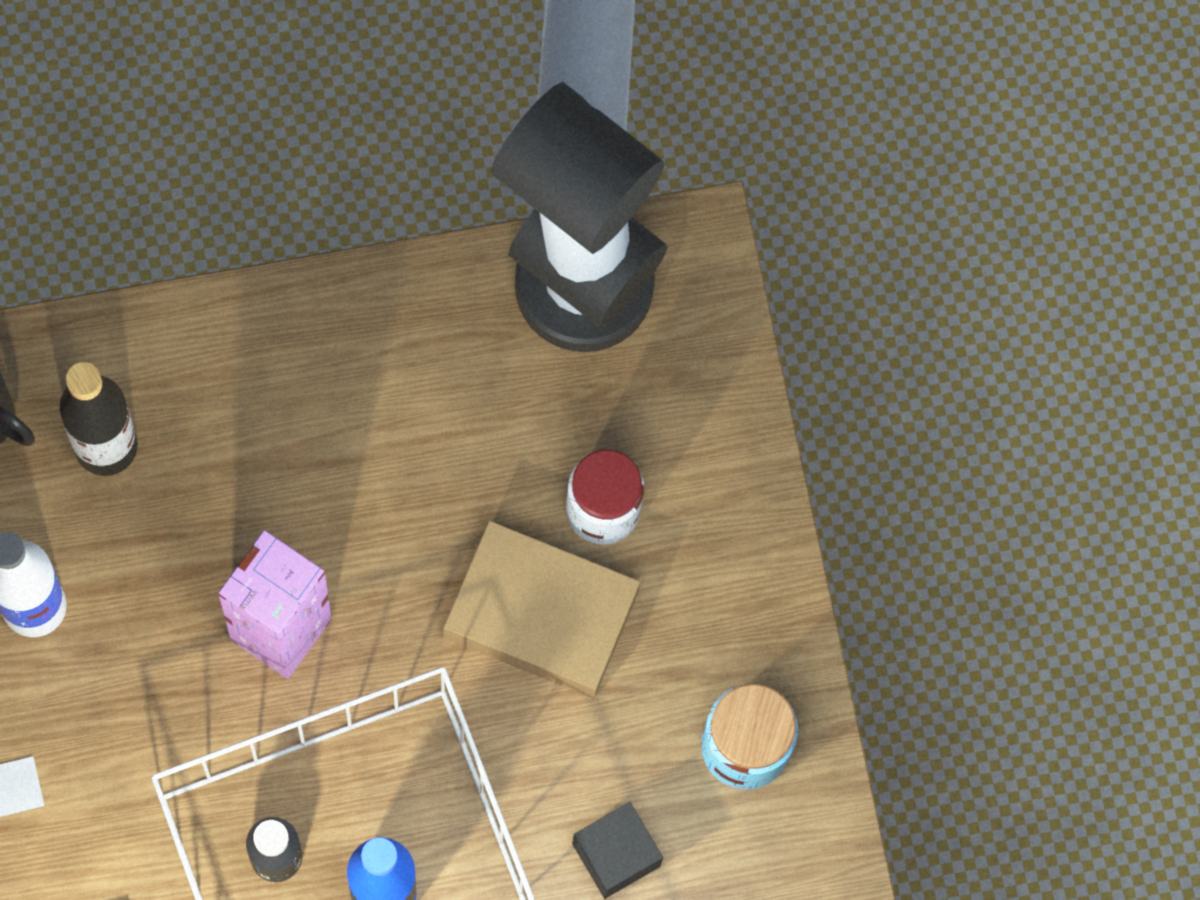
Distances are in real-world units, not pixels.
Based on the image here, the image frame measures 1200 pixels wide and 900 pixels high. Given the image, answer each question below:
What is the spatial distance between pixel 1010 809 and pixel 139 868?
1.225 metres

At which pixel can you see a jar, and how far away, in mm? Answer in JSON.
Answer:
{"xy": [749, 736], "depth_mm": 3496}

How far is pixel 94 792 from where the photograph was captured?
11.711 feet

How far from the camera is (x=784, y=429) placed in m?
3.681

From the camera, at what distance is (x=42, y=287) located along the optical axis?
451.2cm

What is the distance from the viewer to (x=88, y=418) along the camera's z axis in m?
3.486

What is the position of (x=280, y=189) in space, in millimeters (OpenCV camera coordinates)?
(-374, -305, 4553)

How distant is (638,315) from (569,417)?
0.382 ft

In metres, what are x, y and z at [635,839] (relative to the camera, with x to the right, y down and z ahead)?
(0.032, 0.352, 3.517)

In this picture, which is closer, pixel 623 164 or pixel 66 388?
pixel 623 164

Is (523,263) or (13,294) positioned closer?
(523,263)

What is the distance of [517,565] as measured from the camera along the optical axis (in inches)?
141.40

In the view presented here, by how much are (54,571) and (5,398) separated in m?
0.176

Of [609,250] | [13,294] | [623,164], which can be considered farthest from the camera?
[13,294]

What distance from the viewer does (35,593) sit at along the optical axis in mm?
3466

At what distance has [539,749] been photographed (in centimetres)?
359.5

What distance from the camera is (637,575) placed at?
3640 mm

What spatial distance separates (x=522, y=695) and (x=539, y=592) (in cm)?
10.0
